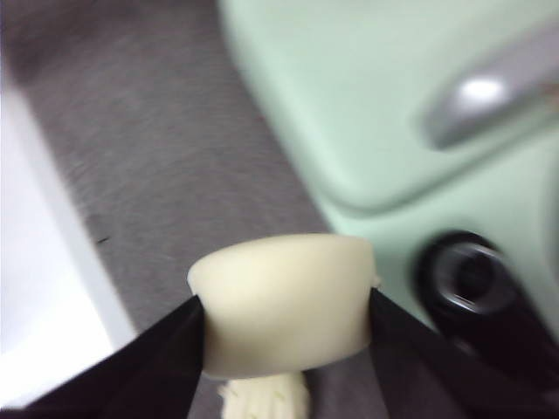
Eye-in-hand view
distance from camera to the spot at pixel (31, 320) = 268 millimetres
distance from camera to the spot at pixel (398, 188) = 186 millimetres
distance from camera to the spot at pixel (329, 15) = 198 millimetres
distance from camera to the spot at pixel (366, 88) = 191 millimetres
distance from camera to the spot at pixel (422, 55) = 190 millimetres
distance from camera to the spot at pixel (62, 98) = 292 millimetres
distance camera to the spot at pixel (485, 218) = 213 millimetres
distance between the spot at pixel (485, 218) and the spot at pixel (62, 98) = 296 millimetres
